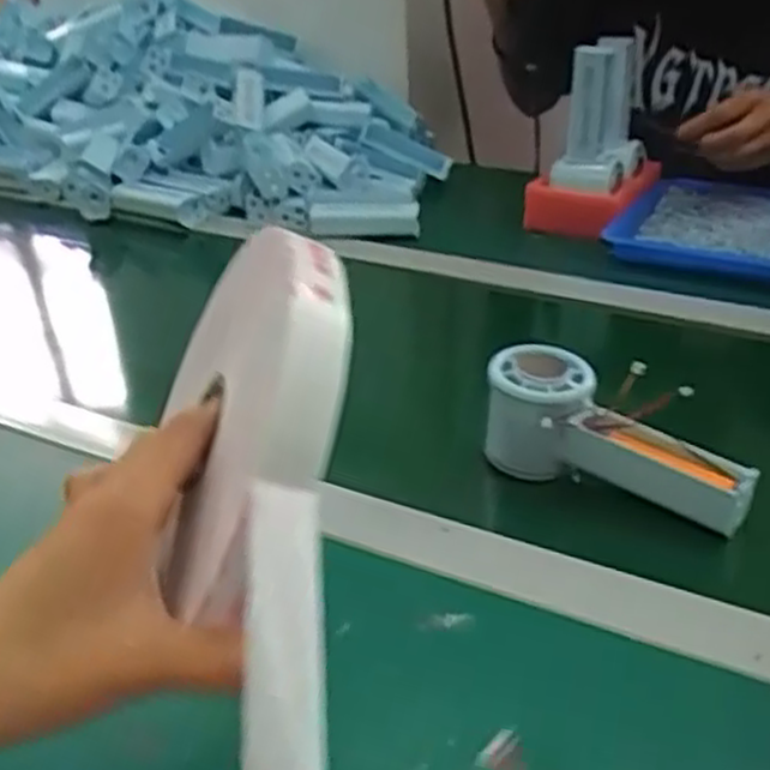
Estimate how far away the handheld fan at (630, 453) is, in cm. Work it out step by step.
Edges: (487, 398), (759, 474)
Actual size ≈ 15.6 cm
Size in pixels = √((759 - 487)² + (474 - 398)²) = 282 px
Focal length ≈ 930 px
Depth = focal length · actual size / size in pixels = 930 · 15.6 / 282 = 51.4 cm
